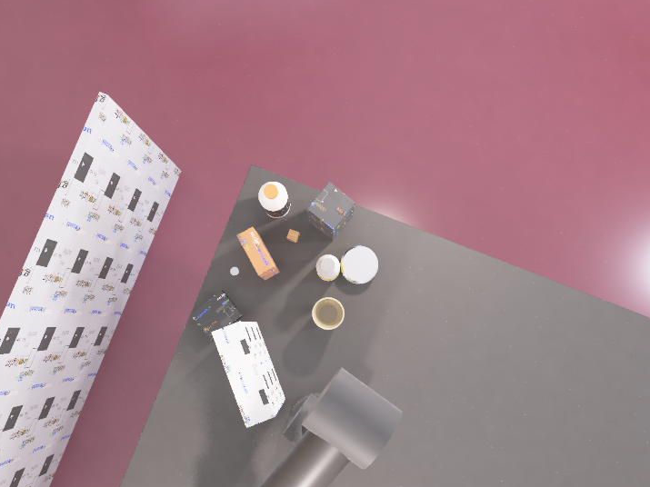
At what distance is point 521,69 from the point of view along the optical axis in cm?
235.9

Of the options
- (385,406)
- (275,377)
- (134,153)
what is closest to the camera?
(385,406)

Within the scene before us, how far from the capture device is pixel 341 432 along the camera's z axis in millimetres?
1032

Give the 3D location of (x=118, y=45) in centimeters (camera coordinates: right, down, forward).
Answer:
(-69.0, -66.1, 237.9)

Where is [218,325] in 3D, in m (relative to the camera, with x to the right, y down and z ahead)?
(-0.238, 0.184, 1.581)

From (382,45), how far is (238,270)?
1.113 meters

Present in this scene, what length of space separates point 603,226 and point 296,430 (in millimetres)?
1365

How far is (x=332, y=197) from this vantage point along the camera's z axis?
144.6cm

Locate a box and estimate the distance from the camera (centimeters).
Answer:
(257, 253), 146.5 centimeters

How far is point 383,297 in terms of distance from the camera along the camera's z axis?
161.2 centimetres

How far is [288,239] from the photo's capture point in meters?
1.613

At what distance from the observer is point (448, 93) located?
2.352 m

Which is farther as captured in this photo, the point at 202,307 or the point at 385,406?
the point at 202,307

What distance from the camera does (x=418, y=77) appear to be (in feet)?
7.739

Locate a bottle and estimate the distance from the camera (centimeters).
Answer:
[327, 267], 149.9 centimeters

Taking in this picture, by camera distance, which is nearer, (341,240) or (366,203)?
(341,240)

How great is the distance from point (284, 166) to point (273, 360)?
0.894m

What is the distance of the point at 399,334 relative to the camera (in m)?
1.602

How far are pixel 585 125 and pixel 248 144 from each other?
111.3 cm
